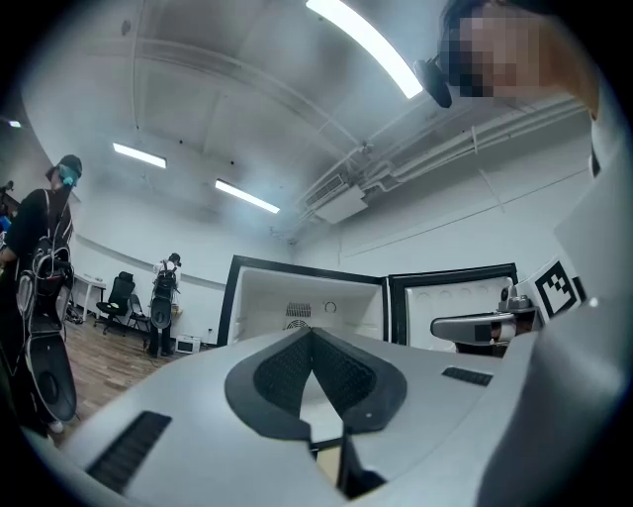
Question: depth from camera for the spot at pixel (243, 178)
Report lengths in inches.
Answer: 106.0 in

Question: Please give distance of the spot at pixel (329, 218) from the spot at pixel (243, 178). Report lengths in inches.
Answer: 76.7 in

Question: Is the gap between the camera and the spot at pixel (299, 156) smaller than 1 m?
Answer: no

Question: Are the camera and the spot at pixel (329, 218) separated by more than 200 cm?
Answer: yes

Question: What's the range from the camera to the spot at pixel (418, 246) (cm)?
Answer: 182.5 cm

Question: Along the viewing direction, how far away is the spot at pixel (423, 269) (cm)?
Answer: 170.2 cm

